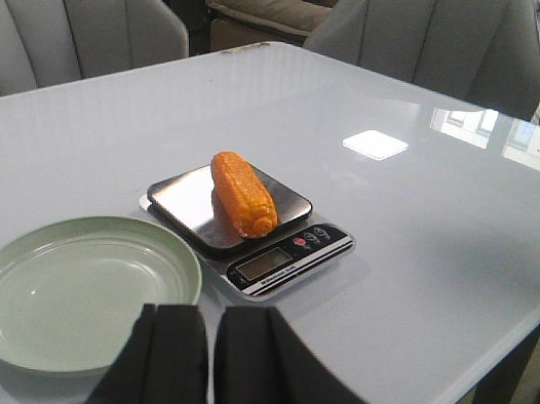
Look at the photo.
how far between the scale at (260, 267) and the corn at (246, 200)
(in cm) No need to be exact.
Roughly 6 cm.
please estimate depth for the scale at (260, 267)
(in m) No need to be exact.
The scale at (260, 267) sits about 0.46 m away.
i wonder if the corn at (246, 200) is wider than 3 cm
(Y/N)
Y
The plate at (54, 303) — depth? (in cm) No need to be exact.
Estimated at 44 cm.
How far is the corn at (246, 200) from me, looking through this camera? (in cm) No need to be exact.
The depth is 46 cm.
